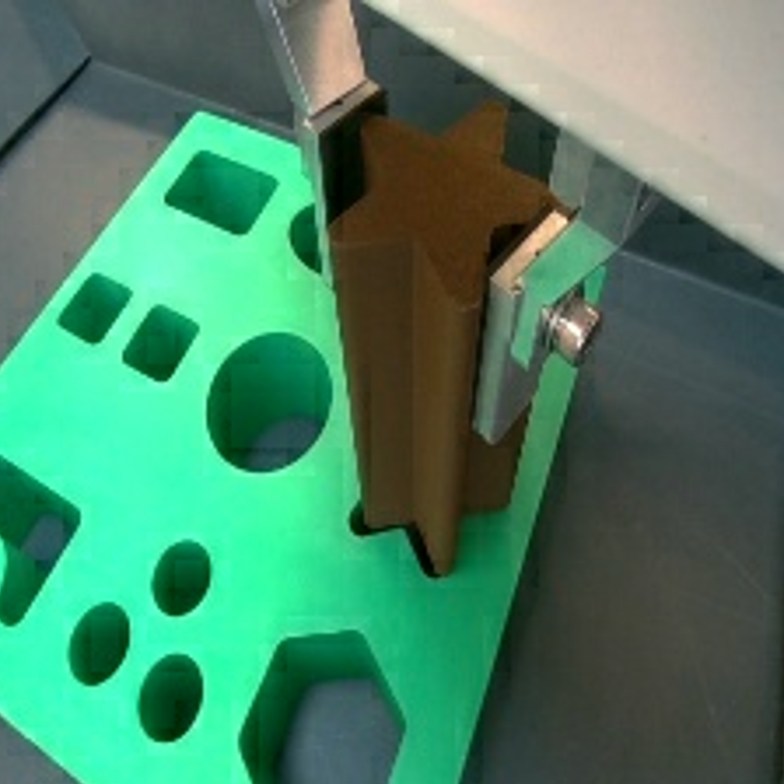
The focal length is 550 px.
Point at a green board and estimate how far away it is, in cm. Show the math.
Location: (204, 575)
Endpoints: (23, 341), (481, 698)
Size in pixels = √((481 − 23)² + (698 − 341)²) = 581 px
Actual size ≈ 22.7 cm
Distance = focal length × actual size / size in pixels = 550 × 22.7 / 581 = 21.5 cm
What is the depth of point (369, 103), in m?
0.134
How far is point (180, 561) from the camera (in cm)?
20.8
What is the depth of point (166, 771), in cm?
17.2
